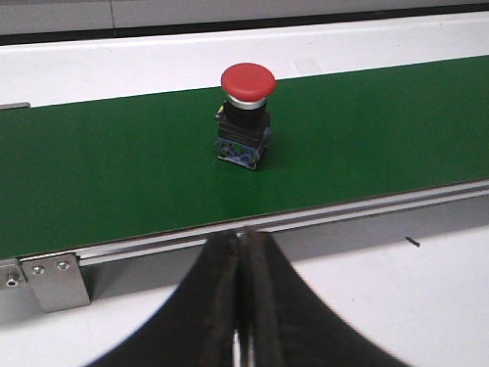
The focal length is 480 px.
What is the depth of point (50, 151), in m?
0.372
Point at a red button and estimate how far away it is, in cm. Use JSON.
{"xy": [247, 81], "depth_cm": 31.9}
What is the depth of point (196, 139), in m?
0.389
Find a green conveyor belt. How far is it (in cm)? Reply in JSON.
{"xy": [58, 177], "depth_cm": 35.4}
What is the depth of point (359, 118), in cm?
41.7
